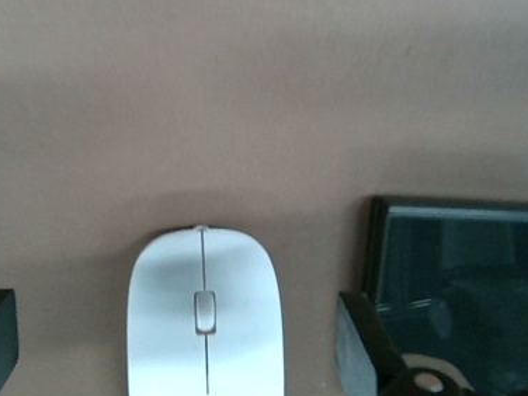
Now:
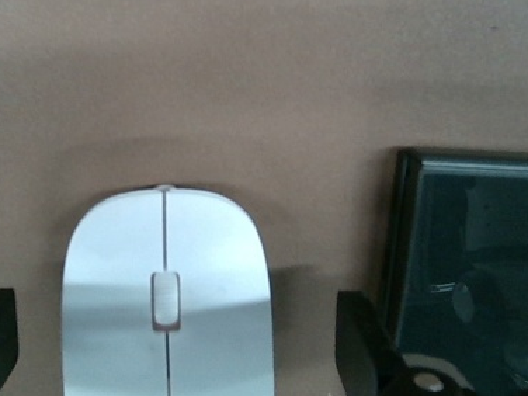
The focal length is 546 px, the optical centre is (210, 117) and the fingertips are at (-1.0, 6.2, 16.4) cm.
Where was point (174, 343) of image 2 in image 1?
[211, 344]
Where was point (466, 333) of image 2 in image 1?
[447, 347]
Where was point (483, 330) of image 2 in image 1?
[463, 345]
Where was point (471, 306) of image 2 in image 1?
[449, 321]
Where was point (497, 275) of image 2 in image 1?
[475, 293]
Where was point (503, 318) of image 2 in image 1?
[484, 333]
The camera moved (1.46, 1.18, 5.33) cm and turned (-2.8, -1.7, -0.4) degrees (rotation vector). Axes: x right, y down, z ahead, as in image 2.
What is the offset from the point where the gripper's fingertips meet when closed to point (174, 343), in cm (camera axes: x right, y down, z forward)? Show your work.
In image 1: (211, 344)
Lens distortion: small
Without the rotation = (211, 344) rotated by (2.8, 1.7, 0.4) degrees = (226, 313)
Shift in x = 226 - 174 = 52 px
Pixels from centre = 226 - 210 = 16 px
Depth = (focal length * move right - pixels from centre * move ahead) / shift = (546 * 1.46 - 16 * 5.33) / 52 = (797.16 - 85.28) / 52 = 711.88 / 52 = 13.7 cm
Right of the camera = (x - centre x) * depth / focal length = (174 - 210) * 13.7 / 546 = -0.9 cm
Down from the camera = (y - centre y) * depth / focal length = (343 - 117) * 13.7 / 546 = 5.7 cm
Offset = (right, down, depth) - fingertips = (-0.9, 5.7, 13.7) - (-1.0, 6.2, 16.4) = (0.1, -0.5, -2.7) cm
Between the fingers? maybe
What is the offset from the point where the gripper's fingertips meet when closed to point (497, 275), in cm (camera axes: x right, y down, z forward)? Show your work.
In image 1: (475, 293)
Lens distortion: small
Without the rotation = (475, 293) rotated by (2.8, 1.7, 0.4) degrees = (490, 268)
Shift in x = 490 - 497 = -7 px, too small to triangulate
Depth by eye: about 15.3 cm
Right of the camera = (x - centre x) * depth / focal length = (497 - 210) * 15.3 / 546 = 8.0 cm
Down from the camera = (y - centre y) * depth / focal length = (275 - 117) * 15.3 / 546 = 4.4 cm
Offset = (right, down, depth) - fingertips = (8.0, 4.4, 15.3) - (-1.0, 6.2, 16.4) = (9.0, -1.8, -1.1) cm
Between the fingers? no
